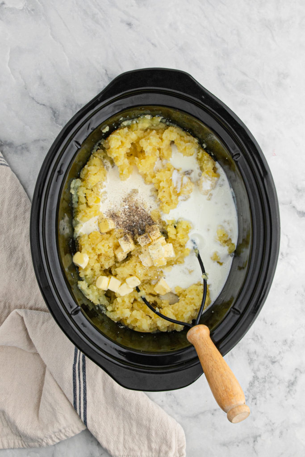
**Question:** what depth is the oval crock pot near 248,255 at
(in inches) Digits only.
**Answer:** 24.4

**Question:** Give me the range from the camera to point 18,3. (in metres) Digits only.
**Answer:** 0.697

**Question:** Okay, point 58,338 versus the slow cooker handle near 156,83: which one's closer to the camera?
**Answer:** slow cooker handle near 156,83

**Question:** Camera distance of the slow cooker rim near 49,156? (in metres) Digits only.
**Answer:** 0.598

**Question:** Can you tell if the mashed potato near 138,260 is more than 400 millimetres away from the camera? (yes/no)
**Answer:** yes

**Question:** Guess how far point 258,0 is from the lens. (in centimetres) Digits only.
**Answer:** 71.2

